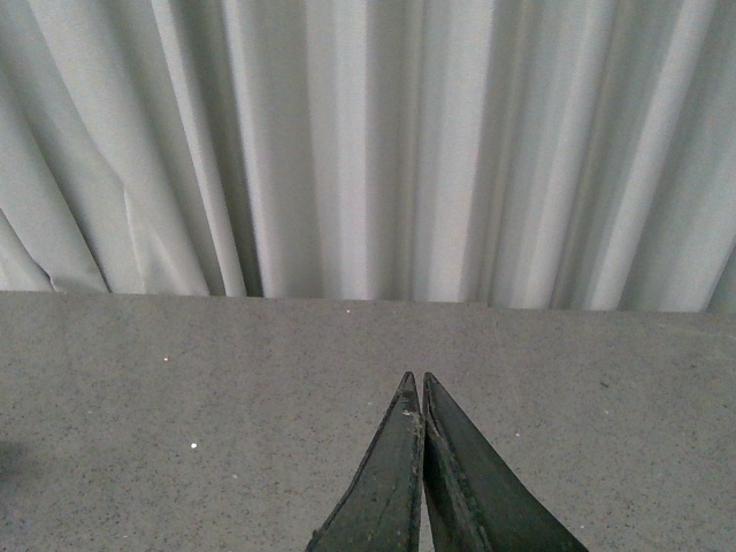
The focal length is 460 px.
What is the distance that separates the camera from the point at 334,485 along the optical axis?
1.316 ft

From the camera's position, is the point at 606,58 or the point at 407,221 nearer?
the point at 606,58

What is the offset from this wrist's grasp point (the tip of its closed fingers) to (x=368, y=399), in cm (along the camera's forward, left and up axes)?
(38.9, 0.8, -10.4)

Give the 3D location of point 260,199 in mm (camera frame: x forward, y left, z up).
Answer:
(593, 140, 106)

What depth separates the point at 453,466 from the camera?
7.1 cm

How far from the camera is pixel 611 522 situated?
0.370 metres

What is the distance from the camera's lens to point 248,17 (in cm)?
48.7

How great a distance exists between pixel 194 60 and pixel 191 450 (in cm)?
42.4

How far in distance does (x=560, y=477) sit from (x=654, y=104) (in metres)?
0.416

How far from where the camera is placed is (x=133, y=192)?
574mm

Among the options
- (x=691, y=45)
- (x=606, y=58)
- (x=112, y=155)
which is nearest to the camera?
(x=691, y=45)

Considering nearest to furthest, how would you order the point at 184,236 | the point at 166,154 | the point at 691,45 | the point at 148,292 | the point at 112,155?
the point at 691,45 → the point at 112,155 → the point at 166,154 → the point at 184,236 → the point at 148,292

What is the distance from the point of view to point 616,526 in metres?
0.368

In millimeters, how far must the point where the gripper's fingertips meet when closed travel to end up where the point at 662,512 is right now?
403

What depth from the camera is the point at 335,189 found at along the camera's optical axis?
61.7cm

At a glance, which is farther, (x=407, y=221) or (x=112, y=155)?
(x=407, y=221)

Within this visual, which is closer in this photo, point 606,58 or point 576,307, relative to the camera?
point 606,58

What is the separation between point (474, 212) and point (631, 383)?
27.4 cm

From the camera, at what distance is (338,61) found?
1.729 feet

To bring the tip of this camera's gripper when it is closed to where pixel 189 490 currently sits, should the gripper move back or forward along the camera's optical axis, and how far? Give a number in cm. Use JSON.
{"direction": "forward", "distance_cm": 29.8}

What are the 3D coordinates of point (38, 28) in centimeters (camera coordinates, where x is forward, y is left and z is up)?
(50.1, 36.4, 27.9)

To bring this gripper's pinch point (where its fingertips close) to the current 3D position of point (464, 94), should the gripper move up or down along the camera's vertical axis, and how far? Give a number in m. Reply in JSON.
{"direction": "up", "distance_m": 0.240}

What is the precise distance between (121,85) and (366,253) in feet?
1.155

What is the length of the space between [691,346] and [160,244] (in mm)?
705

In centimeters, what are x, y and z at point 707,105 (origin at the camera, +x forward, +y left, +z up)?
(52.6, -39.3, 20.4)

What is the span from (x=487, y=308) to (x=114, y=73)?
0.542 m

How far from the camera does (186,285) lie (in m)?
0.665
